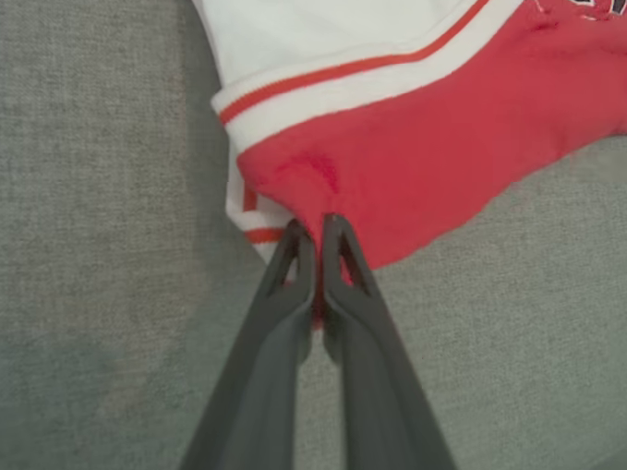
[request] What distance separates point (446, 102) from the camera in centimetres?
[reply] Looks like 16.9 cm.
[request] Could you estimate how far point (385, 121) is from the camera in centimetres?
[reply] I'd say 14.7 cm.
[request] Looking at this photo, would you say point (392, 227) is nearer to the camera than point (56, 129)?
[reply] No.
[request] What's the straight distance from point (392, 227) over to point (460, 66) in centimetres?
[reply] It's about 7.5 cm.
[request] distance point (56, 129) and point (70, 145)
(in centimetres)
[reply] Just about 0.6 cm.
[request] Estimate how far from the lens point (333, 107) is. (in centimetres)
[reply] 12.9 cm, roughly.
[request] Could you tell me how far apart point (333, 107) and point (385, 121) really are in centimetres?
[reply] I'd say 2.5 cm.
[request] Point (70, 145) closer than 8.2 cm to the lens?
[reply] No.
